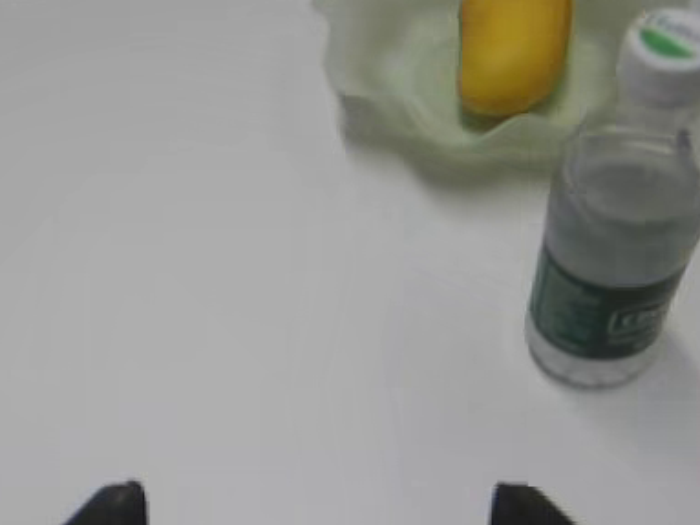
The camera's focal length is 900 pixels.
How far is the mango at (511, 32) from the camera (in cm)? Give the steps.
Physical span ~ 5.9 cm
Edges: (460, 31), (568, 34)
Span in the image = sqrt((568 - 460)**2 + (34 - 31)**2) = 108 px
Depth = focal length * physical span / span in the image = 900 * 5.9 / 108 = 49.2 cm
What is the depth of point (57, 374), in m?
0.443
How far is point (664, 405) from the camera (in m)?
0.405
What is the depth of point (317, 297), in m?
0.458
